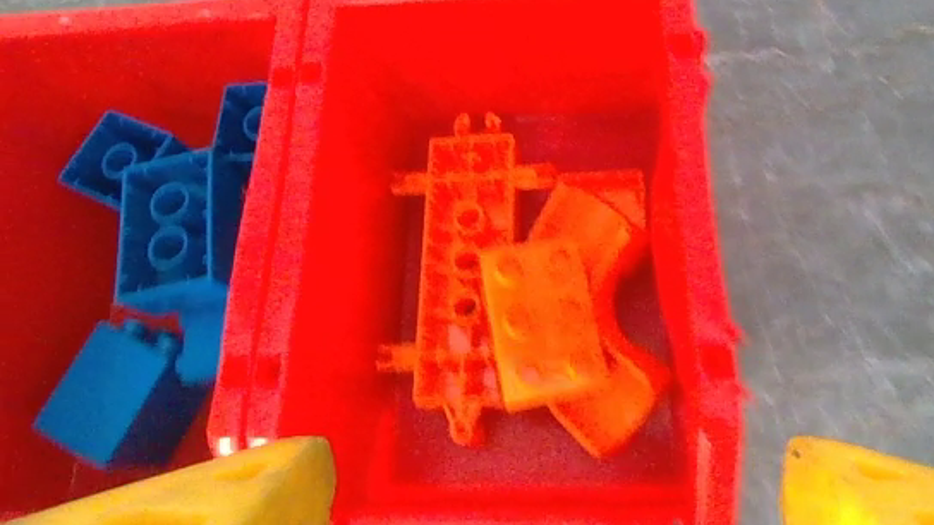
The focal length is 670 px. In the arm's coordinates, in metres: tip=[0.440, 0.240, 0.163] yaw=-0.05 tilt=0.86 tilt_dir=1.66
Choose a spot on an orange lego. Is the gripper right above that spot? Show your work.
Orange lego: pixel (551, 359)
Where the gripper would land: (619, 485)
Offset right in the picture: about -0.017 m
Offset up in the picture: about 0.034 m
Picture right, in the arm's axes = (cos(yaw), sin(yaw)) = (cos(-0.05), sin(-0.05)) = (0.999, -0.050)
Picture up, in the arm's axes = (-sin(yaw), cos(yaw)) = (0.050, 0.999)
Move = offset right * picture right + offset up * picture up = -0.017 * (0.999, -0.050) + 0.034 * (0.050, 0.999) = (-0.015, 0.035) m
New position = tip + move = (0.440, 0.240) + (-0.015, 0.035) = (0.425, 0.275) m
Distance to move = sqrt((-0.015)^2 + 0.035^2) = 0.038 m
Lined up (within 0.02 m)? 0.038 >= 0.02, so no
